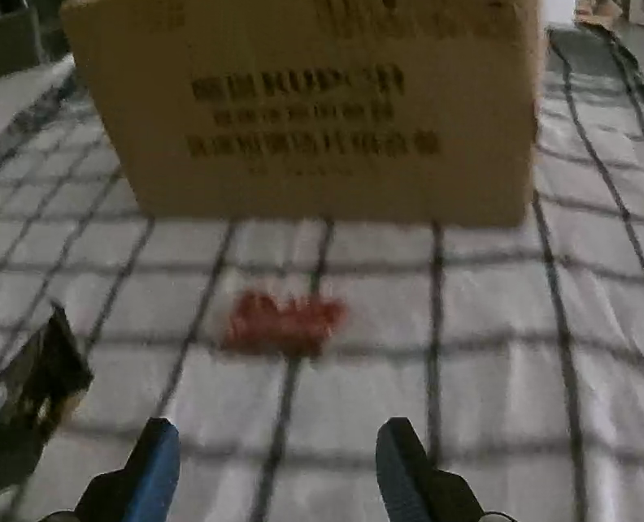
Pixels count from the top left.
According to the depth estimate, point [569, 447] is 16.5cm from the camera.
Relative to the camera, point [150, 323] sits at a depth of 24.7cm.
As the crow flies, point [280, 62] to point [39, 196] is 27.3cm.
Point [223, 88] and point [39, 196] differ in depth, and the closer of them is point [223, 88].
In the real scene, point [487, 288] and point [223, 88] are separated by 15.9cm, point to point.
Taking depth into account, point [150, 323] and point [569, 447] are 20.5cm apart.
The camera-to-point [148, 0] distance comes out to 20.0cm.
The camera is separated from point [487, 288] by 23.2cm.
